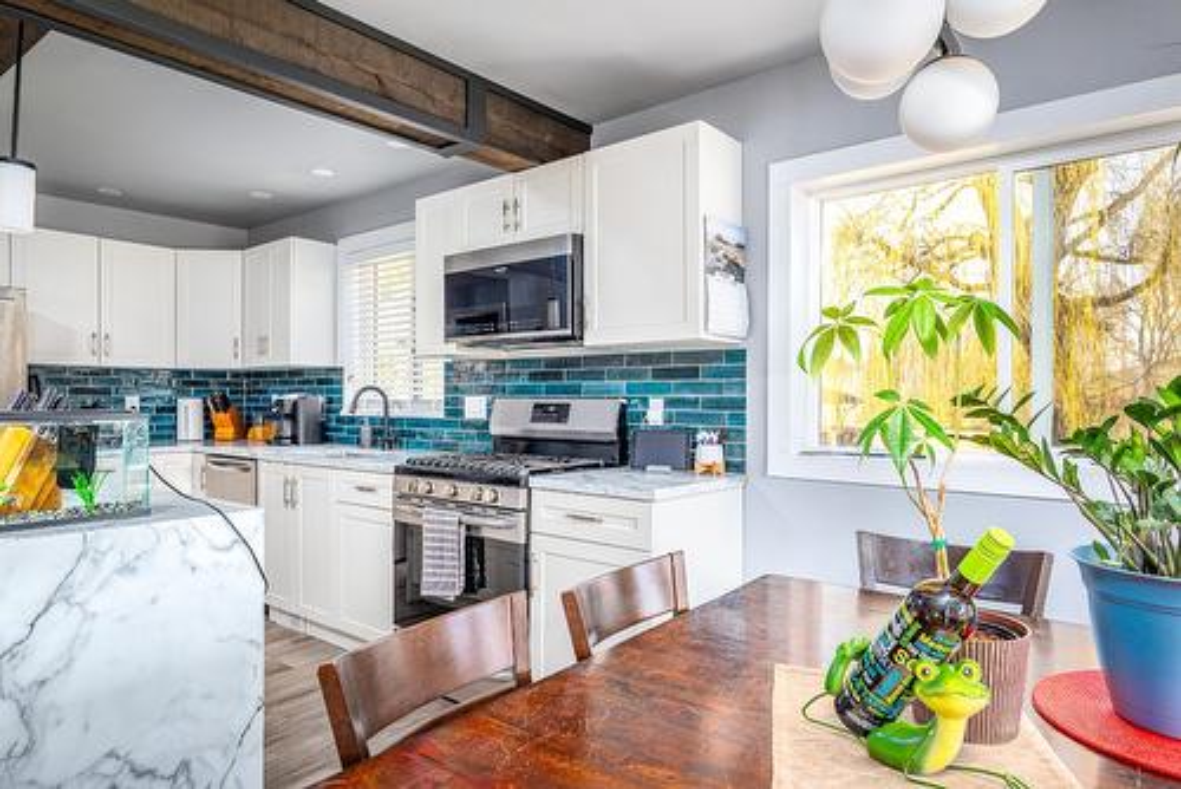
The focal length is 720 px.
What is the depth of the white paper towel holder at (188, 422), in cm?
496.9
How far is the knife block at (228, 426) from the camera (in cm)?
501.2
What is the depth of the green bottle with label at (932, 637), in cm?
81.1
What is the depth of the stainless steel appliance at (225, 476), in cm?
418.4
